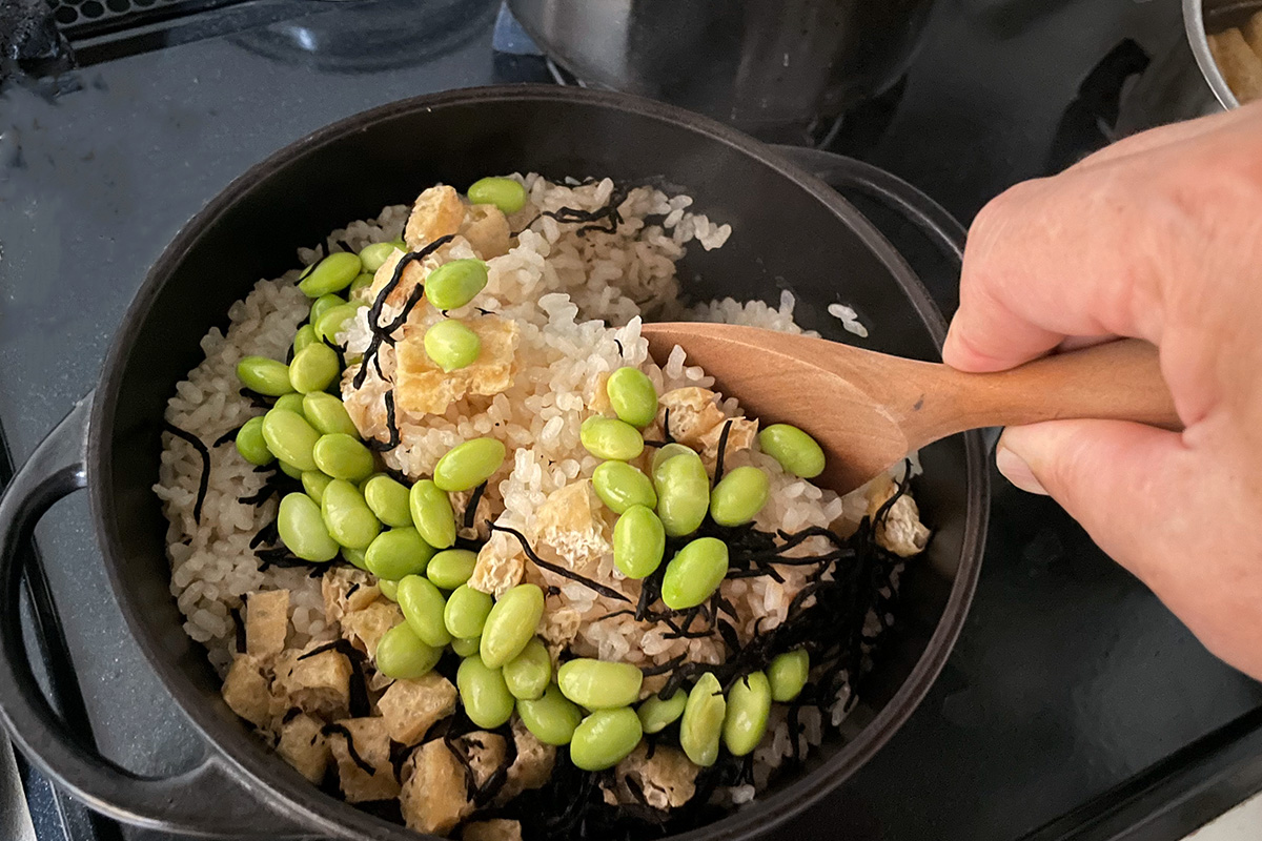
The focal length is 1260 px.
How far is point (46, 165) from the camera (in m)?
0.393
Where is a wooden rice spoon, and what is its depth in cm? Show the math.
Position in the image: (910, 390)
Edge pixels: (652, 355), (1172, 402)
Span in the image = √((1172 − 652)² + (402 − 355)²) = 522 px
Actual span ≈ 12.0 cm
Distance = focal length × actual span ÷ span in the image = 1260 × 12.0 ÷ 522 = 29.0 cm
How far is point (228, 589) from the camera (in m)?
0.311
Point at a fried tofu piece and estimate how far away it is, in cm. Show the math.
Position in the image: (461, 381)
Edge pixels: (395, 390), (520, 336)
Span in the image = √((520 − 395)² + (390 − 336)²) = 136 px
Actual span ≈ 3.4 cm
Distance = focal length × actual span ÷ span in the image = 1260 × 3.4 ÷ 136 = 31.5 cm
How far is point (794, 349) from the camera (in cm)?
30.4
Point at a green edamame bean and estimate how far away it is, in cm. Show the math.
Position in the image: (703, 721)
Edge pixels: (696, 764), (709, 672)
Span in the image = √((709 − 696)² + (764 − 672)²) = 93 px
Actual span ≈ 2.2 cm
Distance = focal length × actual span ÷ span in the image = 1260 × 2.2 ÷ 93 = 29.8 cm
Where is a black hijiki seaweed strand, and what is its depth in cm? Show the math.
Position in the image: (204, 467)
Edge pixels: (169, 422), (201, 524)
Span in the image = √((201 − 169)² + (524 − 422)²) = 107 px
Actual span ≈ 2.7 cm
Distance = focal length × actual span ÷ span in the image = 1260 × 2.7 ÷ 107 = 31.8 cm
